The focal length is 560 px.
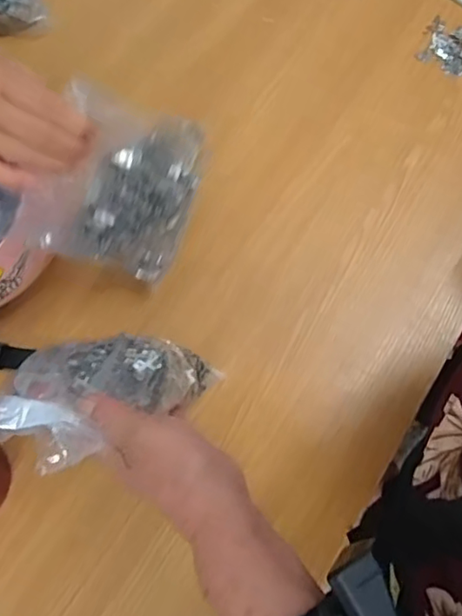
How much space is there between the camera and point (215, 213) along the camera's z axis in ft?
2.081

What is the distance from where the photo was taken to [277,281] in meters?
0.625

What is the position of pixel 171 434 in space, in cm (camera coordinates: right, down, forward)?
(-3.5, 7.6, 38.0)

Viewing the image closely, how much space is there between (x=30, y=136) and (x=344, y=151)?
1.376 ft

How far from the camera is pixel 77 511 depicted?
61.0 cm

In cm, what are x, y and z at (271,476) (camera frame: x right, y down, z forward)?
(4.5, 16.0, 59.2)

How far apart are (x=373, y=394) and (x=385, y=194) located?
23.6 cm

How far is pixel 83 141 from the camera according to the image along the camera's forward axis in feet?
1.251

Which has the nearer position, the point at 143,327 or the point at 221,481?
the point at 221,481

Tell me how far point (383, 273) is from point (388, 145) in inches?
6.80

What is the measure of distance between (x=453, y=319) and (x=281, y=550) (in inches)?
13.63

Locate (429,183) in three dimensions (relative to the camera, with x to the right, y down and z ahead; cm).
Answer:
(24.8, -15.7, 65.6)

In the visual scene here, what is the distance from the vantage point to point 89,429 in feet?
1.291

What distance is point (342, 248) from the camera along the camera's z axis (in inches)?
24.98

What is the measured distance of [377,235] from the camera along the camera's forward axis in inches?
25.17

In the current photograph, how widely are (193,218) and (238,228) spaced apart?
0.175 ft

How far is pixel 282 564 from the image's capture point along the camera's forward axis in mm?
363

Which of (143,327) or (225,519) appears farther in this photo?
(143,327)

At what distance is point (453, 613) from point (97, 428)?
0.252m

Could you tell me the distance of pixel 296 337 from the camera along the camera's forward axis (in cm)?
61.3
